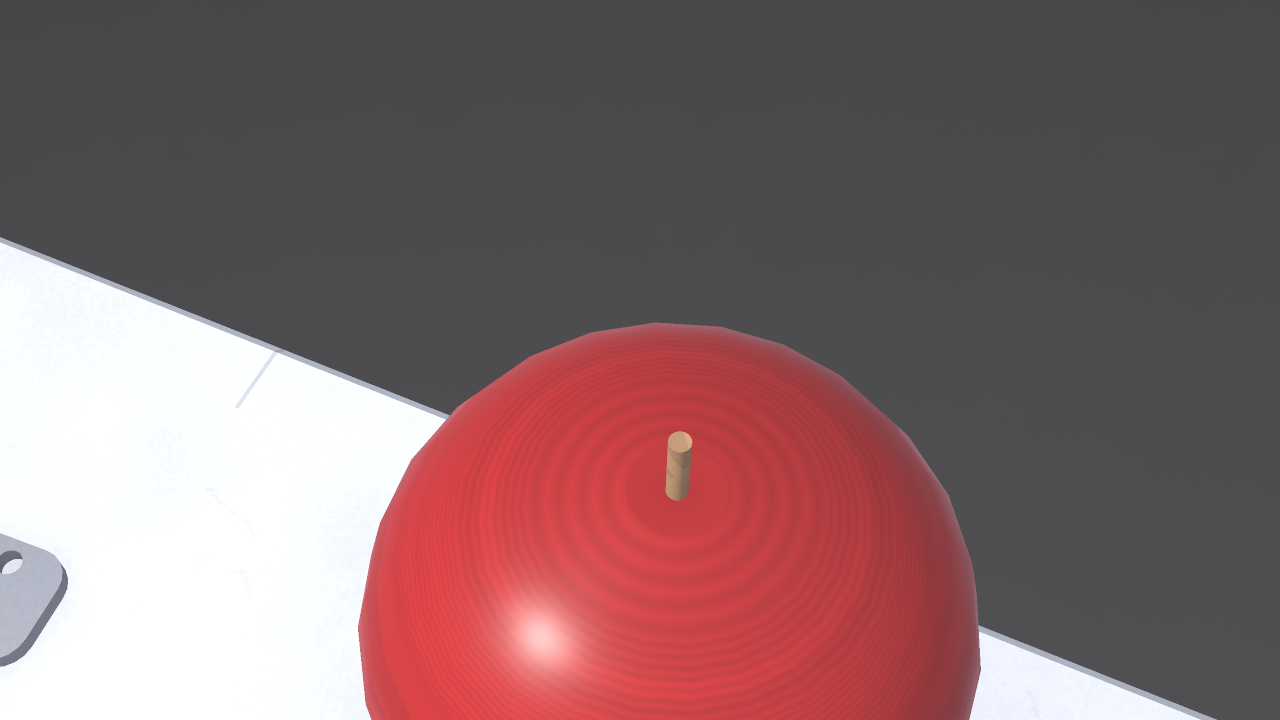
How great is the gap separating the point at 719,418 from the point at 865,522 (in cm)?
2.0

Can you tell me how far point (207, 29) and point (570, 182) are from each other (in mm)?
342

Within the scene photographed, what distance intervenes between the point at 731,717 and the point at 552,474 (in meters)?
0.03

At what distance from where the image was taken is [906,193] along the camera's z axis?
1189 millimetres

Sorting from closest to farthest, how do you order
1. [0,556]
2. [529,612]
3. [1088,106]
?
[529,612] < [0,556] < [1088,106]

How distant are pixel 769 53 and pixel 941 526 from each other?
112.5 centimetres

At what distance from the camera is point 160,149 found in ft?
3.96

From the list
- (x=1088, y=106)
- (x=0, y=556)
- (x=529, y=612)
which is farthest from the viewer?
(x=1088, y=106)

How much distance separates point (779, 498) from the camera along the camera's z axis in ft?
0.55

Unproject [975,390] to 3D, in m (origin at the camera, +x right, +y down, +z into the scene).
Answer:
(0.235, 0.021, 1.090)

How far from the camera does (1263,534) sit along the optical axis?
3.377 feet

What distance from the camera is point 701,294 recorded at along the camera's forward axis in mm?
1134

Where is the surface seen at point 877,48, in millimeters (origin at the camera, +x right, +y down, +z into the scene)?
(194, -255, 1275)

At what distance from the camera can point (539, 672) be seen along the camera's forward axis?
0.533 ft

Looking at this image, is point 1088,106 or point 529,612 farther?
point 1088,106

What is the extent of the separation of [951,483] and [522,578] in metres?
0.91

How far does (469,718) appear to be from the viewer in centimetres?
16.6

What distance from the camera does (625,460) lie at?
6.70 inches

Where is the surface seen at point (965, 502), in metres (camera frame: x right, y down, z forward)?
(0.217, 0.095, 1.041)

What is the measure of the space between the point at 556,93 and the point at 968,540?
488mm

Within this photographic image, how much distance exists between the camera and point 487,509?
0.17 meters

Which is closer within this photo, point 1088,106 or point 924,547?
point 924,547
